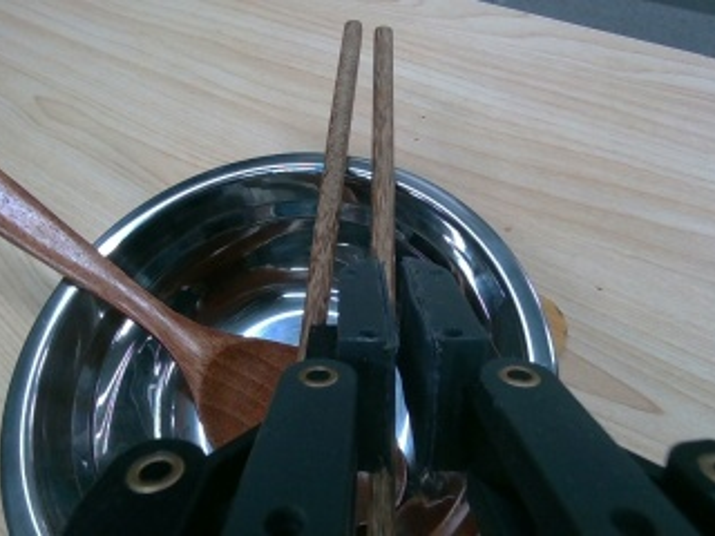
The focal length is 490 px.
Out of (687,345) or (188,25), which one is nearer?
(687,345)

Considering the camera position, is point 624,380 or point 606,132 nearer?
point 624,380

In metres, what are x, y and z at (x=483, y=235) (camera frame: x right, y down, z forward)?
(0.035, -0.009, 0.134)

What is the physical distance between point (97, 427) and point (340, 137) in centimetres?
10.6

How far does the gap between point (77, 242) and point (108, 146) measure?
0.413 ft

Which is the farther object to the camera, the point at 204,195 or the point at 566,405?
the point at 204,195

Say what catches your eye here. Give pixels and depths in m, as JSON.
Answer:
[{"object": "steel bowl", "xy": [45, 336], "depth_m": 0.128}, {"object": "wooden spoon", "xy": [45, 240], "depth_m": 0.132}]

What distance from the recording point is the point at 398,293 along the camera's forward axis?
4.02 inches

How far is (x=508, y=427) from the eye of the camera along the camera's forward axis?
6.2 centimetres

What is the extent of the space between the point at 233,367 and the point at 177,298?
37 mm

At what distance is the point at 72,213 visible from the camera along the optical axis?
0.713 ft

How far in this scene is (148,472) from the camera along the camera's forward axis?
0.185 feet

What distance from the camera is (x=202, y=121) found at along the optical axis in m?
0.24

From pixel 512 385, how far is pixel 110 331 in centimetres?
11.7

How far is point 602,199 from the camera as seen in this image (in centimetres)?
19.9

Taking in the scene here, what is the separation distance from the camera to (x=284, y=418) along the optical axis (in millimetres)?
62

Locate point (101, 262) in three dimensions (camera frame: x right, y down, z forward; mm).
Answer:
(-71, -2, 134)

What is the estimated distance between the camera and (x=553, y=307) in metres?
0.17
